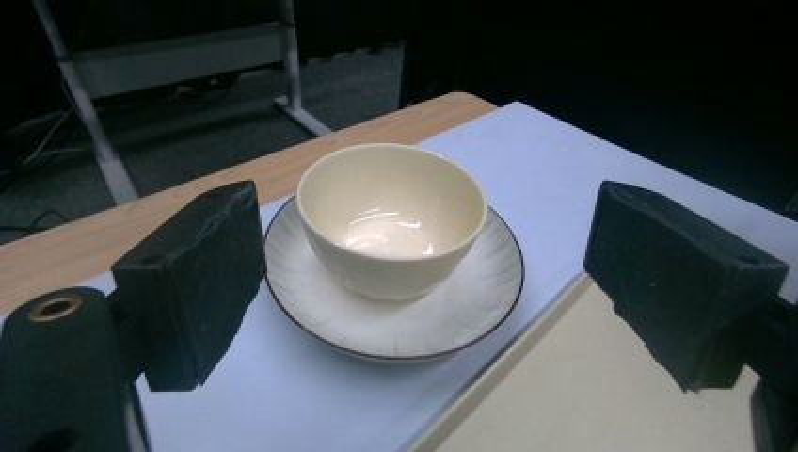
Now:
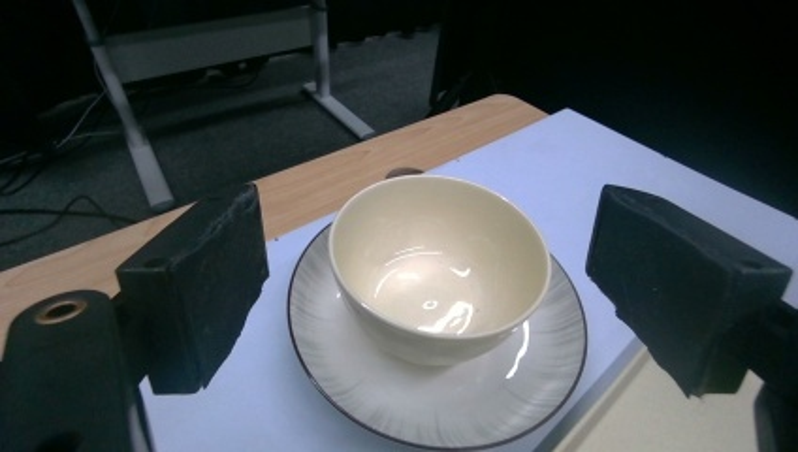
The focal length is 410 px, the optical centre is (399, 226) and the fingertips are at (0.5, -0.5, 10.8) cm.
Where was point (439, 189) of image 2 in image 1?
[393, 155]
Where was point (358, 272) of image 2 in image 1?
[326, 227]
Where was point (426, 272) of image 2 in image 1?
[385, 229]
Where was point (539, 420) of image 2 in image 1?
[478, 337]
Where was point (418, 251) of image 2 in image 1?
[379, 212]
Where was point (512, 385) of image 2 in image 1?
[461, 318]
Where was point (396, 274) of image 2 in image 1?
[360, 233]
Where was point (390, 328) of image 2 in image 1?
[352, 257]
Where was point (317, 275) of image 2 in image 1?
[287, 235]
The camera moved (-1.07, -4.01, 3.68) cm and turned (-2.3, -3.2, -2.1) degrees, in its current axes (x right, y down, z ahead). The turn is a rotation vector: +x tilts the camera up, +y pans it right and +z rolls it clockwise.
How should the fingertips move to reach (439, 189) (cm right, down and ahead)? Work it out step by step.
In image 1: (393, 155)
Lens distortion: small
Corrected for the turn = (393, 155) rotated by (2.3, 3.2, 2.1) degrees = (419, 138)
Shift in y = 138 − 189 = -51 px
Pixels from centre = 138 − 226 = -88 px
Depth = (focal length × move down − pixels from centre × move ahead) ÷ shift = (410 × (-4.01) − (-88) × 3.68) ÷ (-51) = (-1644.1 − (-323.84)) ÷ (-51) = -1320.26 ÷ (-51) = 25.9 cm
Right of the camera = (x − centre x) × depth ÷ focal length = (439 − 399) × 25.9 ÷ 410 = 2.5 cm
Down from the camera = (y − centre y) × depth ÷ focal length = (189 − 226) × 25.9 ÷ 410 = -2.3 cm
From the fingertips = (right, down, depth) − fingertips = (2.5, -2.3, 25.9) − (0.5, -0.5, 10.8) = (2.0, -1.8, 15.1) cm
Between the fingers? no
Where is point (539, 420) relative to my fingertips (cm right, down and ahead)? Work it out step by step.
In image 1: (478, 337)
Lens distortion: small
Corrected for the turn = (478, 337) rotated by (2.3, 3.2, 2.1) degrees = (497, 324)
Shift in y = 324 − 420 = -96 px
Pixels from centre = 324 − 226 = 98 px
Depth = (focal length × move down − pixels from centre × move ahead) ÷ shift = (410 × (-4.01) − 98 × 3.68) ÷ (-96) = (-1644.1 − 360.64) ÷ (-96) = -2004.74 ÷ (-96) = 20.9 cm
Right of the camera ≈ 7.2 cm
Down from the camera ≈ 10.0 cm
From the fingertips = (right, down, depth) − fingertips = (7.2, 10.0, 20.9) − (0.5, -0.5, 10.8) = (6.7, 10.5, 10.1) cm
Between the fingers? no
